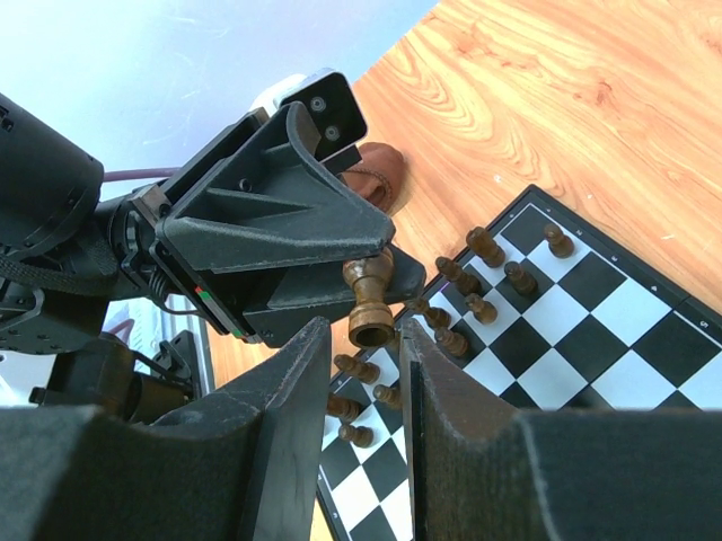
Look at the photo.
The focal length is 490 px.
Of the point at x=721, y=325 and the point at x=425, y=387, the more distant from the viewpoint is the point at x=721, y=325.
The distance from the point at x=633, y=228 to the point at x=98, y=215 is 32 centimeters.
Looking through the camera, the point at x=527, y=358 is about 31 centimeters away.
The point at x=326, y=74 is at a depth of 27 centimeters.
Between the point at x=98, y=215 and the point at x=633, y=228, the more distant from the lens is the point at x=633, y=228.
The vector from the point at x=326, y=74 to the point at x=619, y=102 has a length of 25 centimeters.
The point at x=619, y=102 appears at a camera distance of 37 centimeters.
